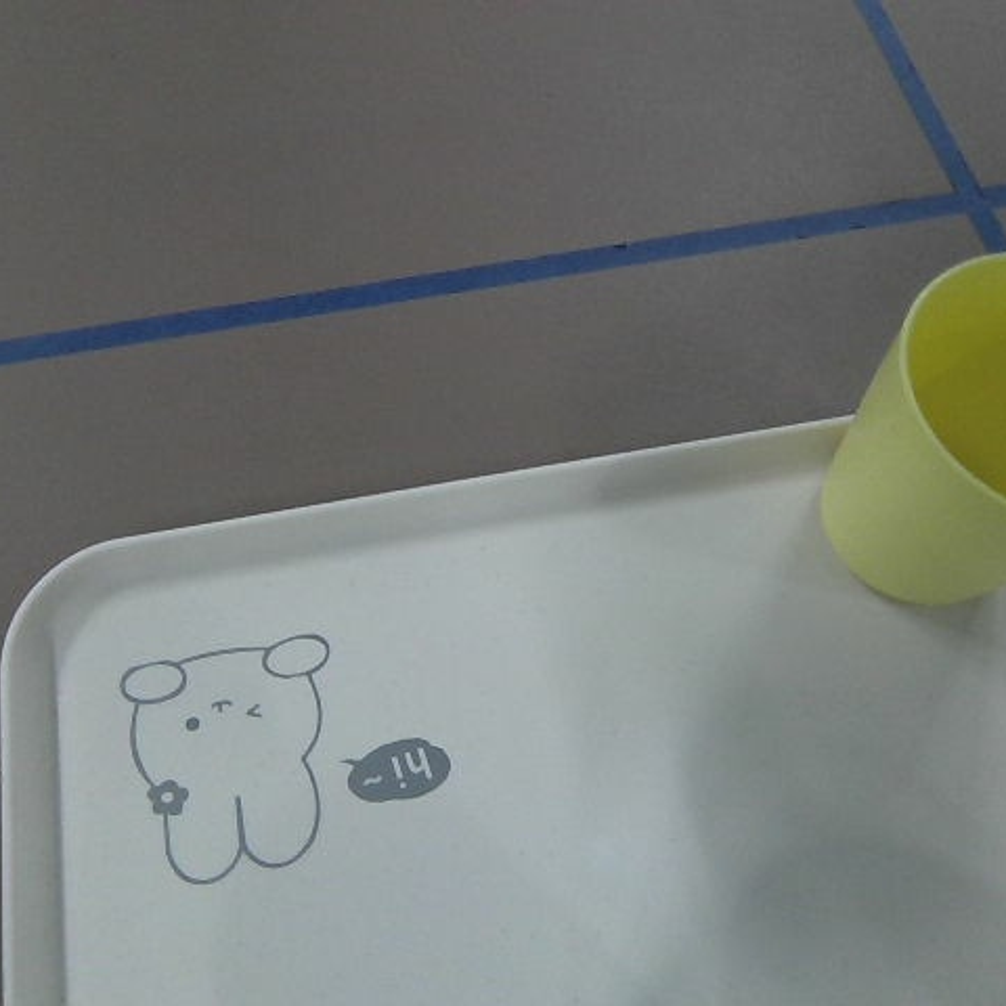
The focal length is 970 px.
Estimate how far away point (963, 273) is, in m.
0.240
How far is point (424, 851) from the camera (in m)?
0.263
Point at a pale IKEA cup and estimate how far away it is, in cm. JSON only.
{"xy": [971, 483], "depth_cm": 21.8}
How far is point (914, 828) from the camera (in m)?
0.266
